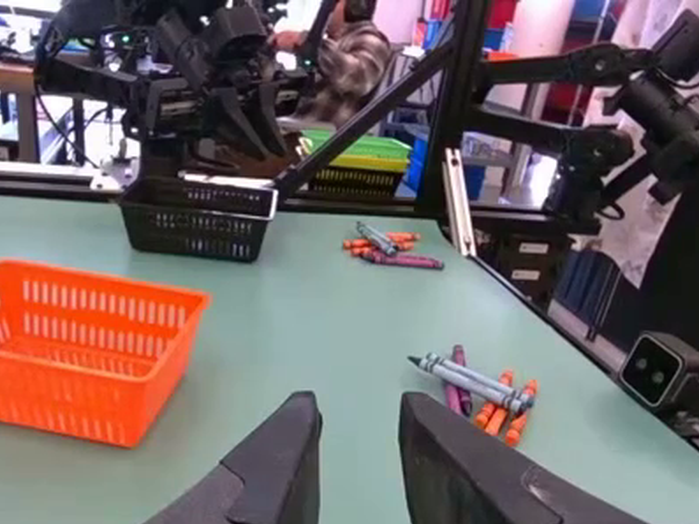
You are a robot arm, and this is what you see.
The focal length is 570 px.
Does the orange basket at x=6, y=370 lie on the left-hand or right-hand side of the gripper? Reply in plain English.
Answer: Left for the orange basket.
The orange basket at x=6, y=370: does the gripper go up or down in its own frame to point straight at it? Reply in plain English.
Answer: Move down.
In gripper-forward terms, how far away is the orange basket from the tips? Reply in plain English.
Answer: Around 171 mm forward.
